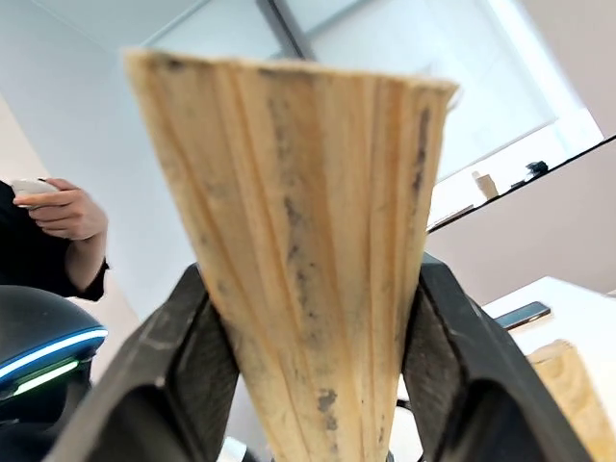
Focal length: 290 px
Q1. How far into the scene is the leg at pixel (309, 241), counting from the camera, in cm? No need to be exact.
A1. 6 centimetres

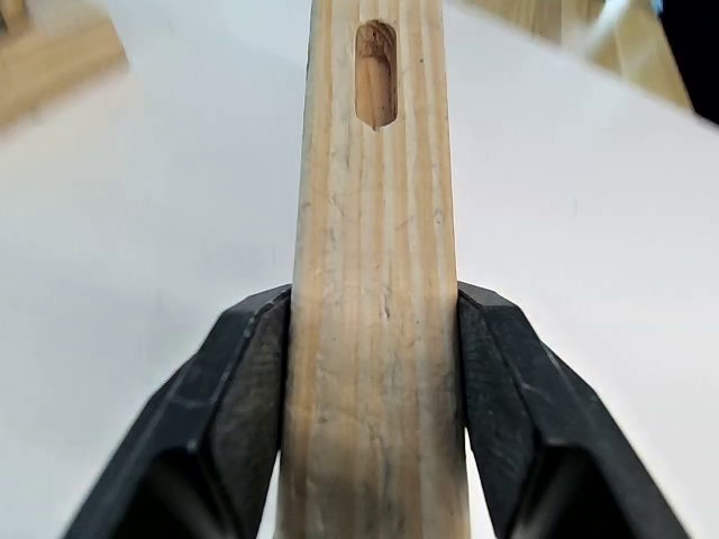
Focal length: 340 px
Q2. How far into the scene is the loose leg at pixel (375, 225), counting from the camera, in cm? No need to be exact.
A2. 9 centimetres

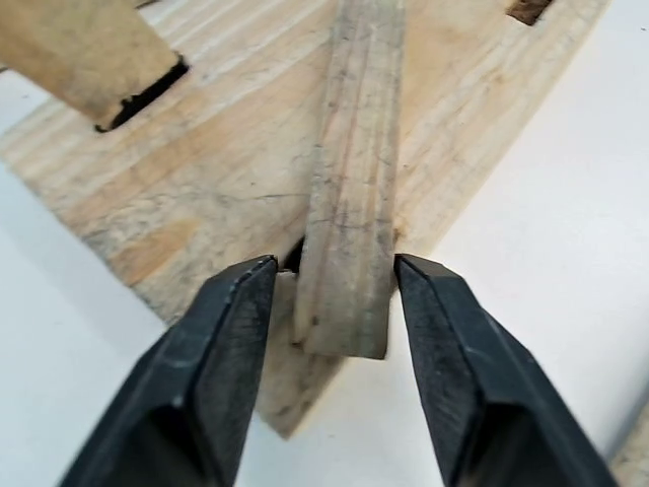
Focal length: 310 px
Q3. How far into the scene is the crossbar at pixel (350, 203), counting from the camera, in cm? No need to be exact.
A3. 10 centimetres

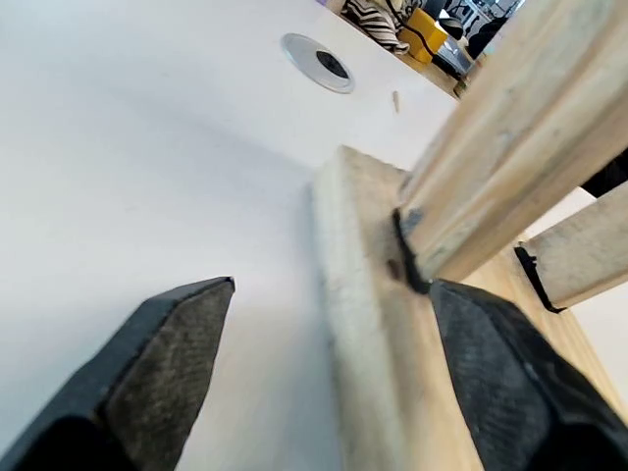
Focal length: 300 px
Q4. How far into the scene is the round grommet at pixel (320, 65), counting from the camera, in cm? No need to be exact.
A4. 28 centimetres

